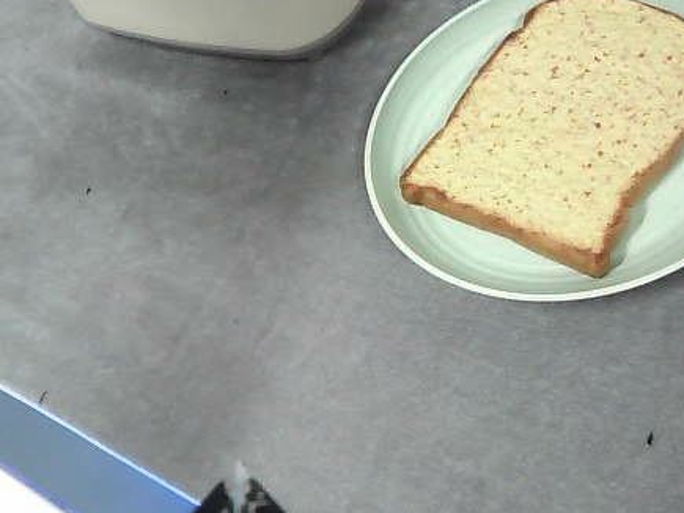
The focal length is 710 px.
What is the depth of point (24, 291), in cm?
50.6
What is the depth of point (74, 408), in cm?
45.4
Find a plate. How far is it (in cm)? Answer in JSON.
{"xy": [683, 219], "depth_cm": 34.5}
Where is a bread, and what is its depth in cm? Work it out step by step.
Location: (584, 104)
Edge pixels: (479, 71), (657, 175)
Size in pixels = sqrt((657 - 479)^2 + (175 - 71)^2) = 206 px
Physical size ≈ 11.0 cm
Depth = focal length * physical size / size in pixels = 710 * 11.0 / 206 = 37.9 cm
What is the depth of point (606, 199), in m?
0.344
